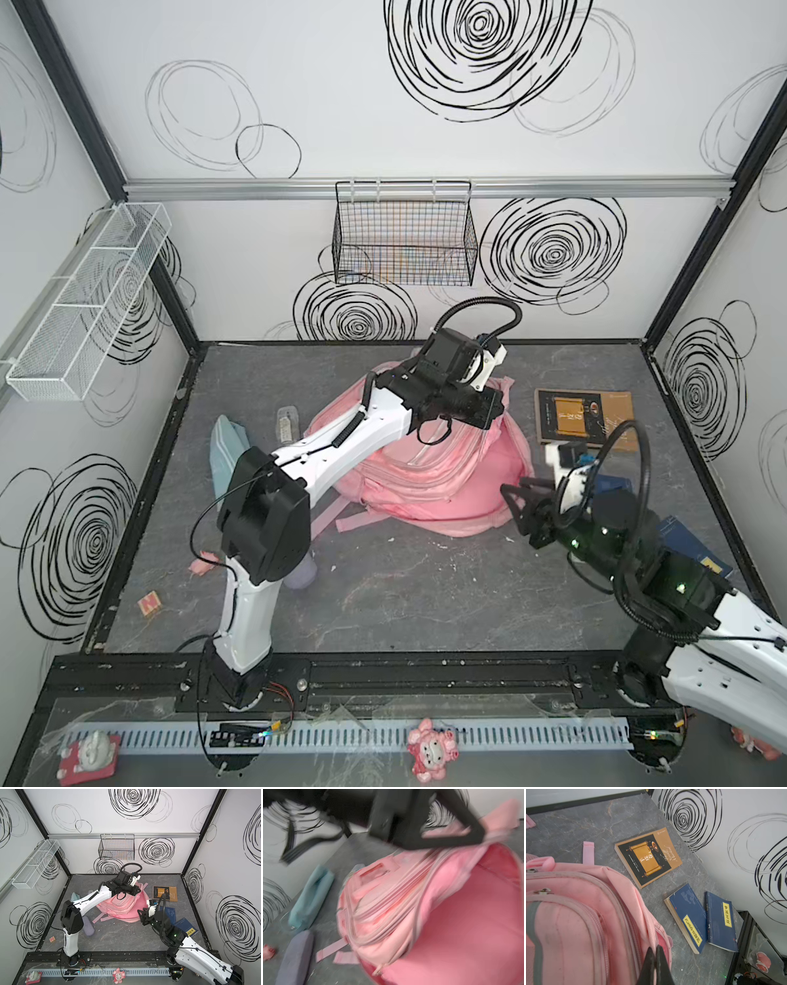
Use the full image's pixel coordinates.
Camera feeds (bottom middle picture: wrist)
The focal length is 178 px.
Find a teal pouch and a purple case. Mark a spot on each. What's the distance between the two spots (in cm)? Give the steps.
Teal pouch: at (311, 899), depth ≈ 52.7 cm
Purple case: at (294, 965), depth ≈ 39.9 cm
Gap in the image plane ≈ 13.9 cm
Depth gap = 52.7 - 39.9 = 12.8 cm
Distance = √(gap in the image plane² + depth gap²) = √(13.9² + 12.8²) = 18.9 cm
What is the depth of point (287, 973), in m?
0.390
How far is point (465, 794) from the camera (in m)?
0.547
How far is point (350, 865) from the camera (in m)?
0.662
